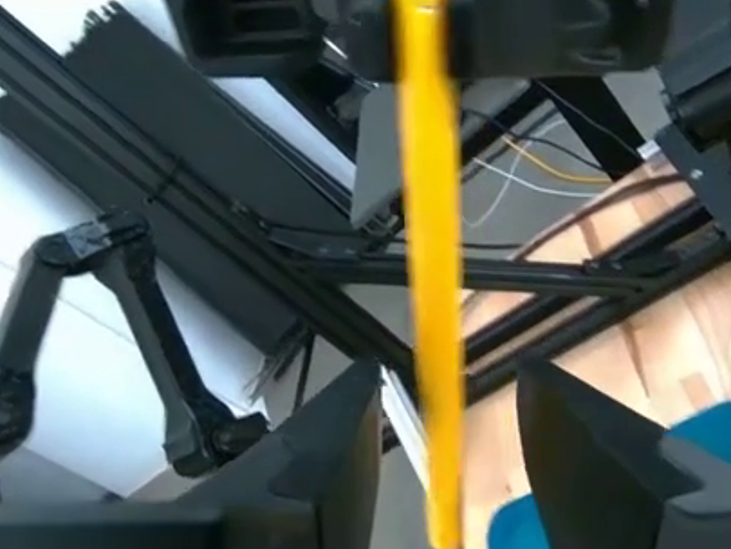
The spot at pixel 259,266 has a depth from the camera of 48.9 cm.
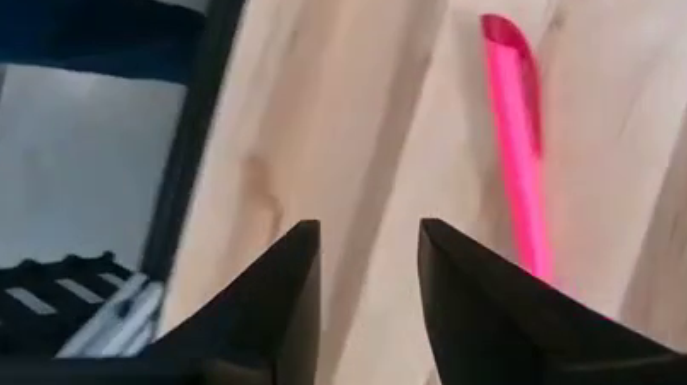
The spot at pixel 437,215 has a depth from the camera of 21.6 cm.
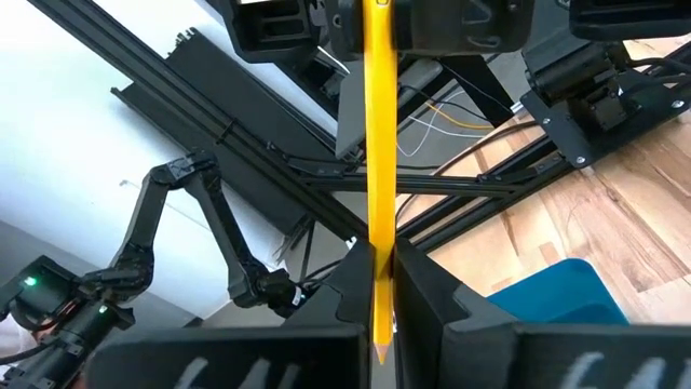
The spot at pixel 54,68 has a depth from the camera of 228.2 cm.
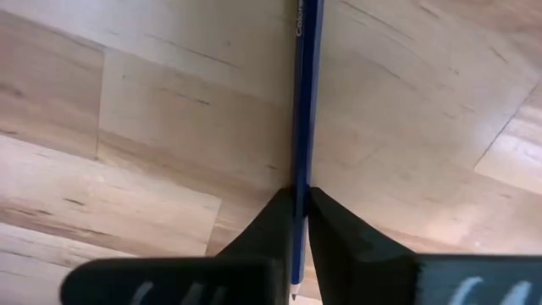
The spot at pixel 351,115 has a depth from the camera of 9.6 cm.
